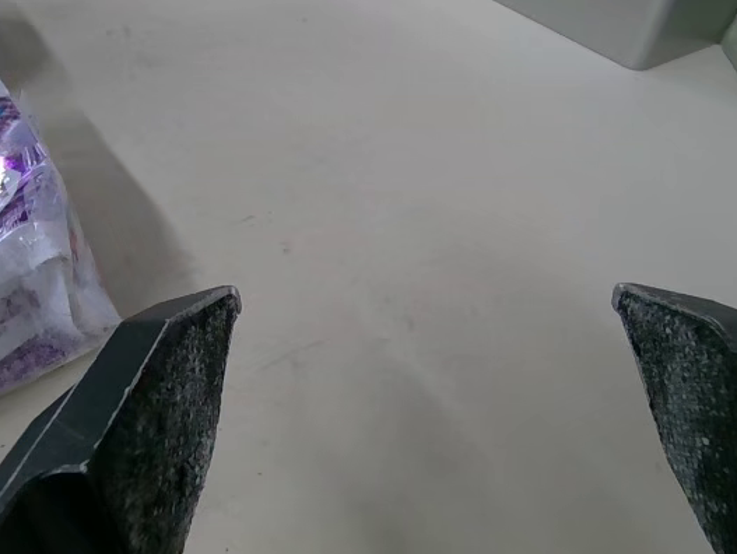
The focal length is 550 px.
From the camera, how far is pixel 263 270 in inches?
7.69

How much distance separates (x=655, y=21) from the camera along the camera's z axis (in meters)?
0.334

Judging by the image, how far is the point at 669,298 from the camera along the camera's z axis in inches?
3.40

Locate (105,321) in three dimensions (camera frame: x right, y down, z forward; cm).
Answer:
(-7.7, 1.3, 16.1)

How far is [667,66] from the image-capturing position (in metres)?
0.367

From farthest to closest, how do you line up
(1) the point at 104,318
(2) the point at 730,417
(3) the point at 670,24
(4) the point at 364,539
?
1. (3) the point at 670,24
2. (1) the point at 104,318
3. (4) the point at 364,539
4. (2) the point at 730,417

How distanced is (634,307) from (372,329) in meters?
0.097

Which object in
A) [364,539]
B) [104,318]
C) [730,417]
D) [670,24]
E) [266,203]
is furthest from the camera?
[670,24]

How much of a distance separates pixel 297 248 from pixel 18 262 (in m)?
0.090

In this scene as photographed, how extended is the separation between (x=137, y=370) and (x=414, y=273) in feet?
0.475

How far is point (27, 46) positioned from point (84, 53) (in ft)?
0.098

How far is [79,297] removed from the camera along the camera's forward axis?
0.158 meters

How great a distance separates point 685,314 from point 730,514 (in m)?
0.027

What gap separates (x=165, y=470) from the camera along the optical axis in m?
0.070

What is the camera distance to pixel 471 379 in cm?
16.7

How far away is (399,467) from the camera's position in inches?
5.58

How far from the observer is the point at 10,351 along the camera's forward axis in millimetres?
147

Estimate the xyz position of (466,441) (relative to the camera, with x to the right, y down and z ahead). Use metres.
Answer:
(0.027, 0.045, 0.149)

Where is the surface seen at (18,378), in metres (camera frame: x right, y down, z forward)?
(-0.095, 0.028, 0.149)

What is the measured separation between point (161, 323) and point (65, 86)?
257 millimetres

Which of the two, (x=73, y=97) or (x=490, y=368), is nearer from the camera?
(x=490, y=368)

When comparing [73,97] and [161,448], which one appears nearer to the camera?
[161,448]

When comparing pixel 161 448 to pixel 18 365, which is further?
pixel 18 365
